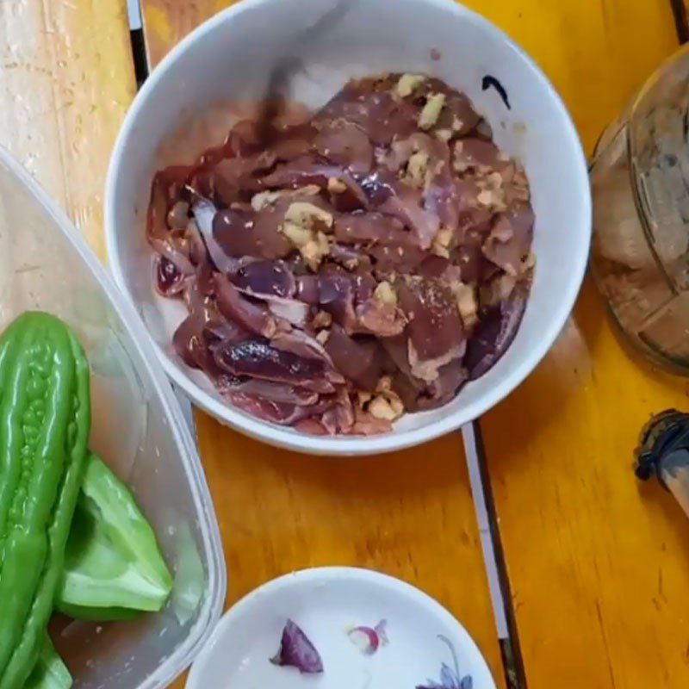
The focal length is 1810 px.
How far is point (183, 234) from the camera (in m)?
0.696
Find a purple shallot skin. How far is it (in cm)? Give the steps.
Pixel: (297, 651)
Opposite edges: (282, 630), (315, 673)
Apparent size = sqrt((315 - 282)**2 + (673 - 630)**2) = 54 px
Real size ~ 2.1 cm
Depth = focal length * real size / apparent size = 1810 * 2.1 / 54 = 70.4 cm
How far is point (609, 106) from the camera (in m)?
0.727
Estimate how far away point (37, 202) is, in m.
0.637
